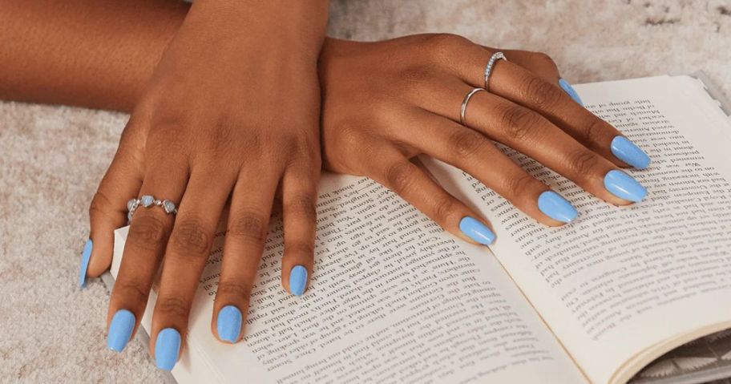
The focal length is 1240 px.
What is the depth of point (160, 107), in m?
0.556
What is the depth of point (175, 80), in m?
0.563
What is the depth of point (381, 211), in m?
0.547
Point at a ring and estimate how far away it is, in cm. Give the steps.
Location: (149, 204)
Edge pixels: (127, 206), (174, 204)
Size in pixels = sqrt((174 - 127)^2 + (206 - 204)^2) = 47 px
Actual size ≈ 2.0 cm
Depth = focal length * actual size / size in pixels = 1240 * 2.0 / 47 = 52.8 cm
